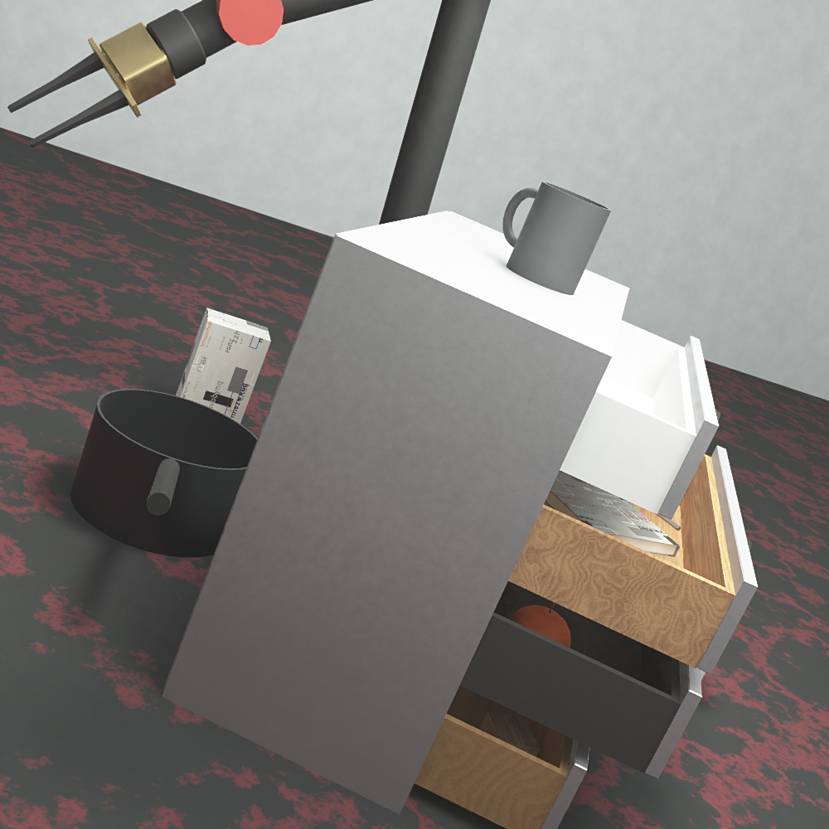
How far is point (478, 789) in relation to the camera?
1.01m

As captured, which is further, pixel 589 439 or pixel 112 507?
pixel 112 507

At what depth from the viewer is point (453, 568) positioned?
0.94 m

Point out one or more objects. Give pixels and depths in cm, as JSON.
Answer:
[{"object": "mug", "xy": [554, 236], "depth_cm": 107.9}, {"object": "pot", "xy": [134, 467], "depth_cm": 122.8}]

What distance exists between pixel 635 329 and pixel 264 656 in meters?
0.61

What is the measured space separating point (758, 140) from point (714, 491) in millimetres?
3117

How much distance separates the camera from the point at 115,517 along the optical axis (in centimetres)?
124.8

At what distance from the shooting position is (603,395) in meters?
0.91

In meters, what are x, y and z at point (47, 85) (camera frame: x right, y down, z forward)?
(-0.422, -0.378, 1.310)

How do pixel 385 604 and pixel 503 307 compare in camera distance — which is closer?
pixel 503 307

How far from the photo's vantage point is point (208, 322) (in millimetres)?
1600

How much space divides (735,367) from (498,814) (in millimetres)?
3613

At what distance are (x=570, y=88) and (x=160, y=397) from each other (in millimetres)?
2655

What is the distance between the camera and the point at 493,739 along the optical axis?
995mm

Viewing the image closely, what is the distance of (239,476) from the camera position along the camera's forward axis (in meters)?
1.27

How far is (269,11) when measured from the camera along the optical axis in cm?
131.4

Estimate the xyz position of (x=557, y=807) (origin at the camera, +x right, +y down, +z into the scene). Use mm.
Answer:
(124, 342, 991)
